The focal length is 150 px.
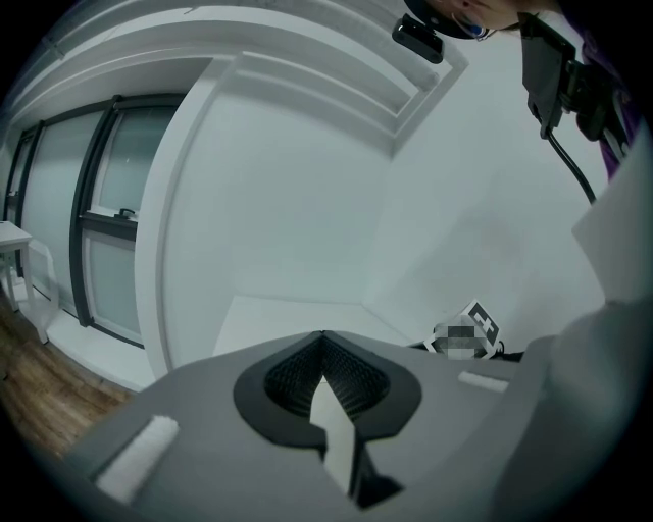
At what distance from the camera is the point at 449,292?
16.20 inches

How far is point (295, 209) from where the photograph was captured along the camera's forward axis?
601 mm

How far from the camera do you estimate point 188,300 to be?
492mm

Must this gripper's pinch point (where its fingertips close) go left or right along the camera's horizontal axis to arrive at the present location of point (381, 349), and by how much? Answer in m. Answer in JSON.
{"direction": "right", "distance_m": 0.025}

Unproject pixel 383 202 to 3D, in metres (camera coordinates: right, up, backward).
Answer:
(0.306, 0.300, -0.754)

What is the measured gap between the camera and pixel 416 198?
1.911 ft

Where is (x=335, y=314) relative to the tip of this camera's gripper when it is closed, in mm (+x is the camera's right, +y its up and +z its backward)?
(34, -175, -502)

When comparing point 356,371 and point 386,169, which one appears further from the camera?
point 386,169

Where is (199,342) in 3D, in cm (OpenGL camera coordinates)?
(-55.8, -37.0, -52.3)

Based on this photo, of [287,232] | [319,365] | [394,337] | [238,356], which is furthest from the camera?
[287,232]

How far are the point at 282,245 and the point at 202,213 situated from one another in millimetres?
334

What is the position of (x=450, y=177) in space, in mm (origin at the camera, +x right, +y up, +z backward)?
(472, 306, -444)

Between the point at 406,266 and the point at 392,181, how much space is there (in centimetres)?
46.5

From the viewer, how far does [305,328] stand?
45.8 cm

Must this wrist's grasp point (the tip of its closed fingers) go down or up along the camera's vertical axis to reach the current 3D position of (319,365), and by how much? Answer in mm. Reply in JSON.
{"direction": "down", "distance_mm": 25}

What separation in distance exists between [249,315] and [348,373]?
1.511 ft

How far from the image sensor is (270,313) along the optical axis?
49.7 centimetres

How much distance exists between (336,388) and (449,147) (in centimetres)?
81.6

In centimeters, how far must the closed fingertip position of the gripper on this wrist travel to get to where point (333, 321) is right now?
46.9

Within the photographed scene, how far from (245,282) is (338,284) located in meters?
0.412

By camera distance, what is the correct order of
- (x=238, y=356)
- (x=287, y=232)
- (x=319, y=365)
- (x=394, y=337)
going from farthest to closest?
(x=287, y=232), (x=394, y=337), (x=319, y=365), (x=238, y=356)

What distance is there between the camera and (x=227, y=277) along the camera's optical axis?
0.543 meters

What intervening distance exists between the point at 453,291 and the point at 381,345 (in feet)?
1.609

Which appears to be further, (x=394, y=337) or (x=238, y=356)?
(x=394, y=337)

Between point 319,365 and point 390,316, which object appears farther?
point 390,316

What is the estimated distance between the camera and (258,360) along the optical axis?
67mm

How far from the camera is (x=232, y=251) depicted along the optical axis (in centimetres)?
53.7
